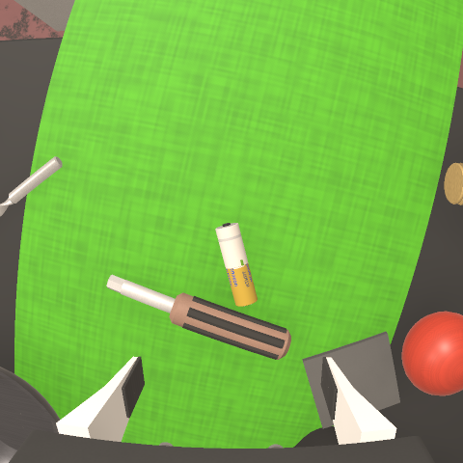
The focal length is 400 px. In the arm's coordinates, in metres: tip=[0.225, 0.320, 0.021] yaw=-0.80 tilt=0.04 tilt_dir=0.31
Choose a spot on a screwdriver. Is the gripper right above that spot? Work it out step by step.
Screwdriver: pixel (211, 319)
Spot straight below the gripper: (233, 332)
Offset right in the image: about -0.013 m
Offset up in the image: about 0.008 m
Image right, in the arm's axes = (cos(yaw), sin(yaw)) = (cos(-0.80), sin(-0.80)) = (0.697, -0.717)
Image up, in the arm's axes = (-sin(yaw), cos(yaw)) = (0.717, 0.697)
Move = offset right * image right + offset up * image up = -0.013 * (0.697, -0.717) + 0.008 * (0.717, 0.697) = (-0.003, 0.015) m
New position = tip + move = (0.225, 0.320) + (-0.003, 0.015) = (0.222, 0.335) m
Length of the move = sqrt((-0.003)^2 + 0.015^2) = 0.015 m
Lined up (within 0.02 m)? 0.015 < 0.02, so yes
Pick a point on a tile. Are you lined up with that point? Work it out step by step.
Tile: pixel (362, 371)
Spot straight below the gripper: (233, 332)
Offset right in the image: about 0.088 m
Offset up in the image: about -0.041 m
Image right, in the arm's axes = (cos(yaw), sin(yaw)) = (cos(-0.80), sin(-0.80)) = (0.697, -0.717)
Image up, in the arm's axes = (-sin(yaw), cos(yaw)) = (0.717, 0.697)
Move = offset right * image right + offset up * image up = 0.088 * (0.697, -0.717) + (-0.041) * (0.717, 0.697) = (0.032, -0.092) m
New position = tip + move = (0.225, 0.320) + (0.032, -0.092) = (0.257, 0.228) m
Length of the move = sqrt(0.032^2 + (-0.092)^2) = 0.097 m
Lined up (within 0.02 m)? 0.097 >= 0.02, so no
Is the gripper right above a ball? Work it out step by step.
Ball: pixel (443, 353)
Spot straight below the gripper: (233, 332)
Offset right in the image: about 0.124 m
Offset up in the image: about -0.009 m
Image right, in the arm's axes = (cos(yaw), sin(yaw)) = (cos(-0.80), sin(-0.80)) = (0.697, -0.717)
Image up, in the arm's axes = (-sin(yaw), cos(yaw)) = (0.717, 0.697)
Move = offset right * image right + offset up * image up = 0.124 * (0.697, -0.717) + (-0.009) * (0.717, 0.697) = (0.080, -0.095) m
New position = tip + move = (0.225, 0.320) + (0.080, -0.095) = (0.305, 0.225) m
Length of the move = sqrt(0.080^2 + (-0.095)^2) = 0.124 m
Lined up (within 0.02 m)? 0.124 >= 0.02, so no
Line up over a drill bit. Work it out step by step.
Drill bit: pixel (15, 196)
Spot straight below the gripper: (233, 332)
Offset right in the image: about -0.146 m
Offset up in the image: about 0.085 m
Image right, in the arm's axes = (cos(yaw), sin(yaw)) = (cos(-0.80), sin(-0.80)) = (0.697, -0.717)
Image up, in the arm's axes = (-sin(yaw), cos(yaw)) = (0.717, 0.697)
Move = offset right * image right + offset up * image up = -0.146 * (0.697, -0.717) + 0.085 * (0.717, 0.697) = (-0.041, 0.164) m
New position = tip + move = (0.225, 0.320) + (-0.041, 0.164) = (0.184, 0.484) m
Length of the move = sqrt((-0.041)^2 + 0.164^2) = 0.169 m
Lined up already (within 0.02 m)? 0.169 >= 0.02, so no
